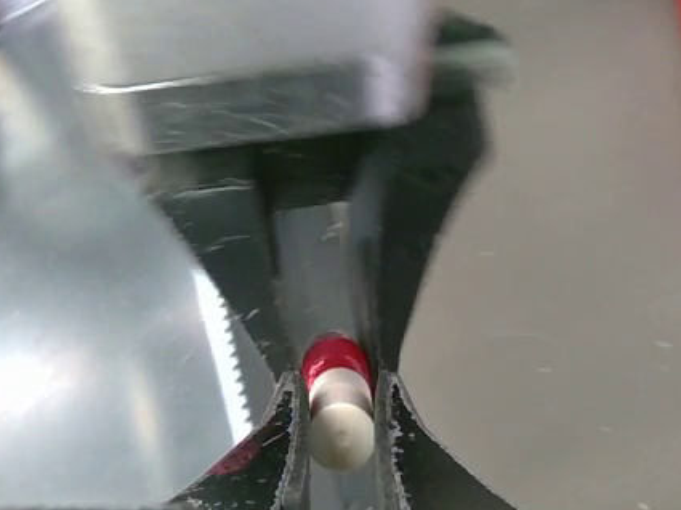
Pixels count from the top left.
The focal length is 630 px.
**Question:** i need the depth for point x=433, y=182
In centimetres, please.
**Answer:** In camera coordinates, point x=433, y=182 has a depth of 13.7cm.

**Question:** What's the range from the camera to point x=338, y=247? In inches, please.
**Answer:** Measured from the camera, point x=338, y=247 is 20.3in away.

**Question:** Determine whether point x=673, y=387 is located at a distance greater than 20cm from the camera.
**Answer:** Yes

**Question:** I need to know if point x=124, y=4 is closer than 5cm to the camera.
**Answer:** No

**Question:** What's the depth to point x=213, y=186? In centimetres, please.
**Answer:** In this image, the depth of point x=213, y=186 is roughly 12.4cm.

